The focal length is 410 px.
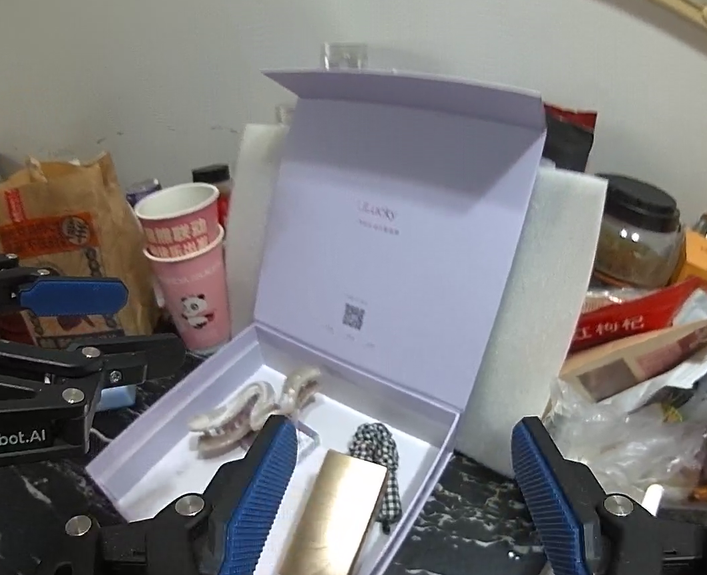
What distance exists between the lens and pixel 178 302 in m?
0.41

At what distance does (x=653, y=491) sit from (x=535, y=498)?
18.2cm

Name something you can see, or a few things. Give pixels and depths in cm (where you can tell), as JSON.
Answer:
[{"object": "open lilac gift box", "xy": [166, 425], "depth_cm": 33.1}, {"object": "flat gold case", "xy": [333, 522], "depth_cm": 24.2}, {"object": "black-and-white checked tie", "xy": [376, 445]}]

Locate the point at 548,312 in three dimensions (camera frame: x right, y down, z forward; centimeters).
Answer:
(13.4, 1.6, 26.1)

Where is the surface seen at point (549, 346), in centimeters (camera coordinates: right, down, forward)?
(13.7, 4.0, 26.2)

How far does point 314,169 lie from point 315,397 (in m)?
0.22

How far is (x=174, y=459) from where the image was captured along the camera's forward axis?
1.085 feet

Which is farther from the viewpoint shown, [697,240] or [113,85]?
[113,85]

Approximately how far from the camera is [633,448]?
20.0 centimetres

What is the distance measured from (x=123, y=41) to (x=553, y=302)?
78.2 centimetres

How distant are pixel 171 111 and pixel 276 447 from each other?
676mm

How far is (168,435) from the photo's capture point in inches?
13.12

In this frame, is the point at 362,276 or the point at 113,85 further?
the point at 113,85

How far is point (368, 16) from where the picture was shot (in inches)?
17.46

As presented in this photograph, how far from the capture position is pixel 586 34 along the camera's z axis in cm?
36.4

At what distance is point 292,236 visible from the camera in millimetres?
373

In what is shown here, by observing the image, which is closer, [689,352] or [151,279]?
[689,352]

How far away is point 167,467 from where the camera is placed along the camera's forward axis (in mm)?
323
